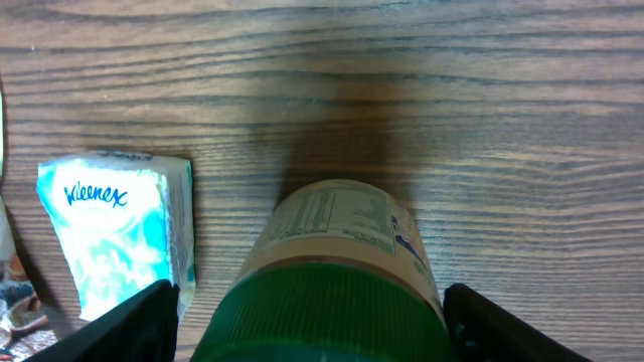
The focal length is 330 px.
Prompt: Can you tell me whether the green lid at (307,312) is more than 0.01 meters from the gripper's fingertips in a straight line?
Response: yes

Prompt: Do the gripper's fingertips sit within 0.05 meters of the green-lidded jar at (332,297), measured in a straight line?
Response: yes

